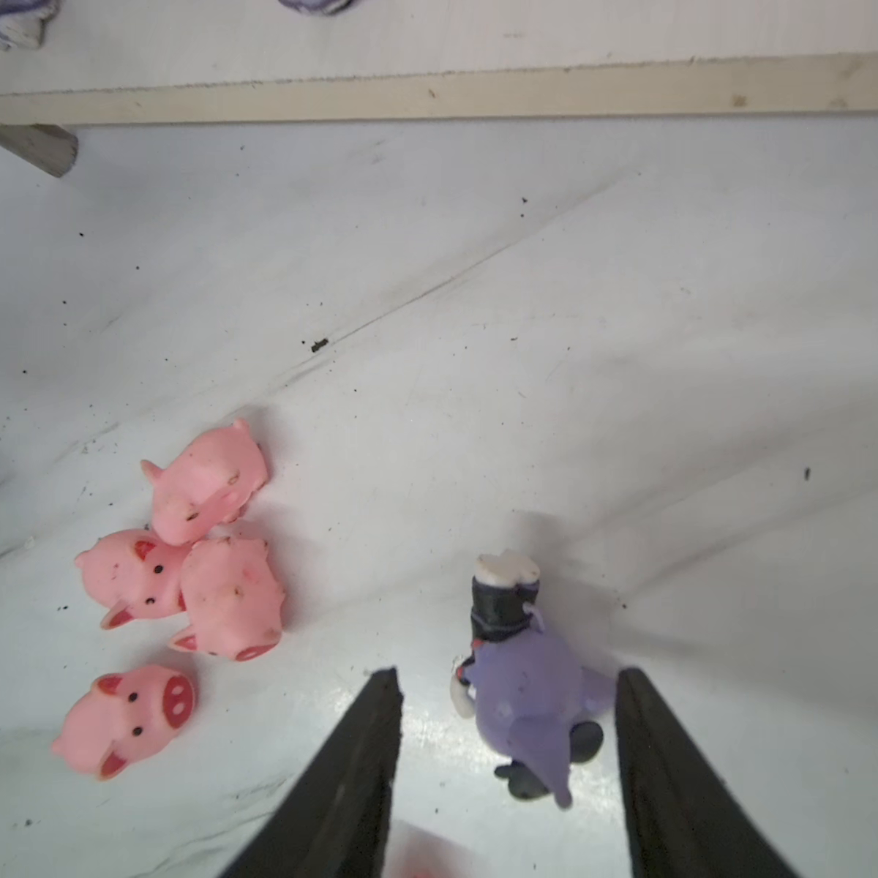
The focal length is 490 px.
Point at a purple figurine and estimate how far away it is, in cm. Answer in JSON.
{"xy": [533, 705], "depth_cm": 13.4}
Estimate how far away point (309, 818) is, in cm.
6.1
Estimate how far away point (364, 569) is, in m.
0.190
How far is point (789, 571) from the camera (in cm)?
14.9
